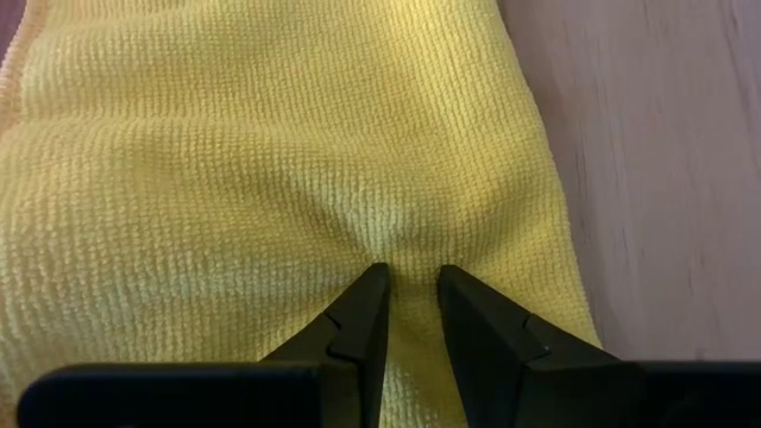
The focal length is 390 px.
[request] Lateral offset, tool tip to the yellow towel @ (259, 144) in centimetres?
[reply] Left by 4.5 cm.
[request] what's the forward distance to the yellow towel @ (259, 144) from the fingertips along the tool axis
In centimetres, please.
[reply] 1.3 cm.
[request] on the wrist cam picture how far up or down is the yellow towel @ (259, 144) from where the fingers aim
In centimetres, please.
[reply] Up by 3.8 cm.
